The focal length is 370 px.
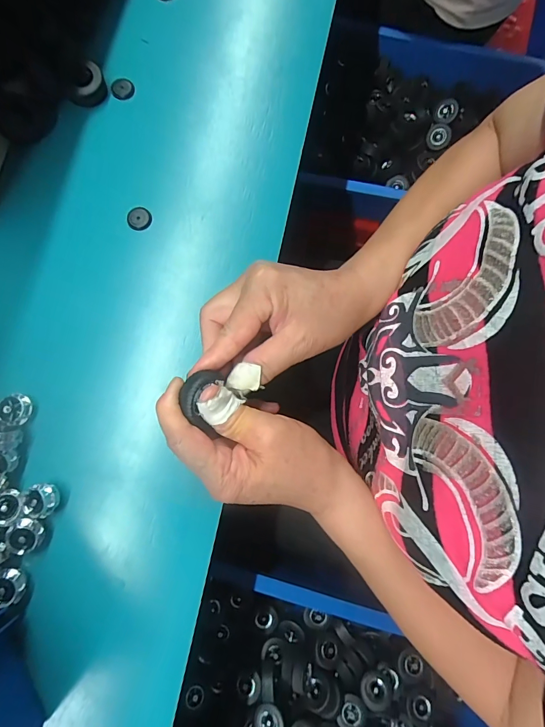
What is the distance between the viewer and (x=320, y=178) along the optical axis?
53.4 centimetres

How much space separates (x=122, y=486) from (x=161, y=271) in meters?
0.18

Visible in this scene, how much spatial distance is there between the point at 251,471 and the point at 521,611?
14.3cm

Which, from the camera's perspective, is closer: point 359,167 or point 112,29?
point 112,29

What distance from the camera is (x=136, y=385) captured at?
307mm

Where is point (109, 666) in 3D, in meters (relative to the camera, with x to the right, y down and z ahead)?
(-0.120, 0.222, 0.278)

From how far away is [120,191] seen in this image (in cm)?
33.8

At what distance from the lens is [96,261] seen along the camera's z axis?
0.33 m

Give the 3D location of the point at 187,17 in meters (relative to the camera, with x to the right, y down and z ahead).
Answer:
(-0.090, -0.365, 0.381)

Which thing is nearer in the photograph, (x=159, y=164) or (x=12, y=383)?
(x=12, y=383)

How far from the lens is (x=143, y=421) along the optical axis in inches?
11.84

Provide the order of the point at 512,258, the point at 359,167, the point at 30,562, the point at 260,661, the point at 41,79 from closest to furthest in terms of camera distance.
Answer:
1. the point at 512,258
2. the point at 30,562
3. the point at 41,79
4. the point at 260,661
5. the point at 359,167

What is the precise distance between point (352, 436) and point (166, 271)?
213 millimetres

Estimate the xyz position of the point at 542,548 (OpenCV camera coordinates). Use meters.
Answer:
(0.110, 0.075, 0.156)

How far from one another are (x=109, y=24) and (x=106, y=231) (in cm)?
22.6

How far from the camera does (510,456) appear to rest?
172 mm

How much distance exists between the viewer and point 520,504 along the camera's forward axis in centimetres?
16.6

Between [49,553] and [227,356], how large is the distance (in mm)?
205

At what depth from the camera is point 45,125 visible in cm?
34.7

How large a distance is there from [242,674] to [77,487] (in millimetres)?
350

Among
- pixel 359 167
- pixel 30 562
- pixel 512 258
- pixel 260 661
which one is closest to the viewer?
pixel 512 258

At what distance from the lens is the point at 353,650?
1.584 ft
